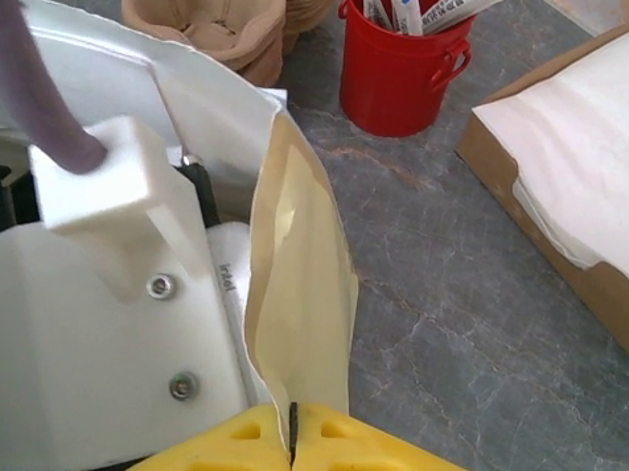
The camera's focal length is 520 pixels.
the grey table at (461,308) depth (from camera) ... 389 millimeters
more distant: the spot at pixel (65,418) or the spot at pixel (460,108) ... the spot at pixel (460,108)
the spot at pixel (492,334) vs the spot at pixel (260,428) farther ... the spot at pixel (492,334)
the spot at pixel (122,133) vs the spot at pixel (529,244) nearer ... the spot at pixel (122,133)
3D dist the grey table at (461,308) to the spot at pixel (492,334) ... 28 millimeters
